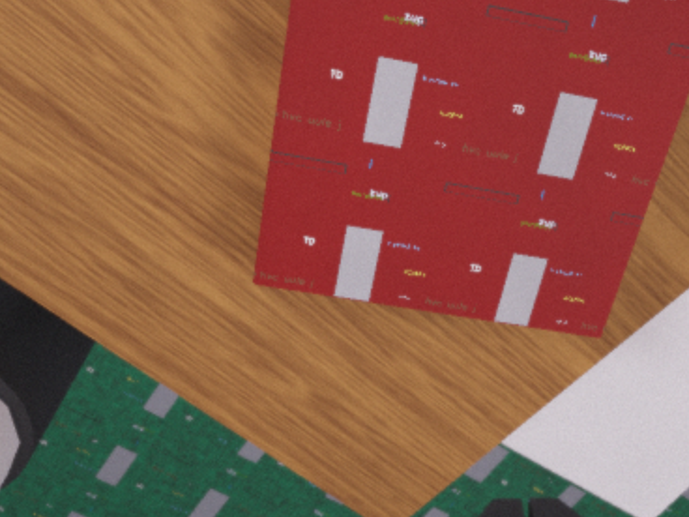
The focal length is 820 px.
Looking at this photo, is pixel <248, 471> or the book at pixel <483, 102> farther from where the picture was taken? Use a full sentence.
Measured from the camera, the farther of pixel <248, 471> and the book at pixel <483, 102> is pixel <248, 471>.
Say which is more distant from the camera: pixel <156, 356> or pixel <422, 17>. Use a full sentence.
Between pixel <156, 356> and pixel <422, 17>, the one lying at greater depth is pixel <156, 356>.
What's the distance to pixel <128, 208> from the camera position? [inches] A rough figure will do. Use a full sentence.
The camera is separated from pixel <128, 208> by 14in.
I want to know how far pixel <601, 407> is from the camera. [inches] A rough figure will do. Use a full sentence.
From the look of it, pixel <601, 407> is 16in from the camera.
